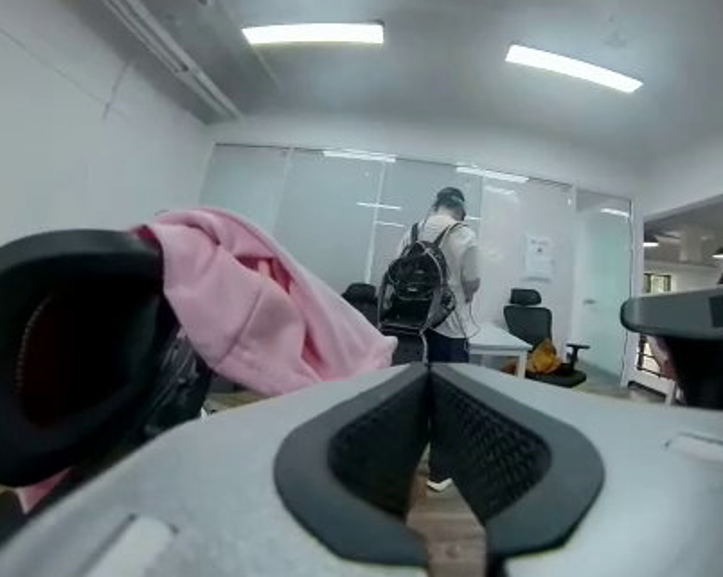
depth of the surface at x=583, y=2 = 44.5 in
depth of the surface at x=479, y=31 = 77.3 in
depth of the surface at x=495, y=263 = 109.2 in
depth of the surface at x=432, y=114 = 113.3 in
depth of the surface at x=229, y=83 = 125.9 in
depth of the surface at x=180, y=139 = 120.5 in
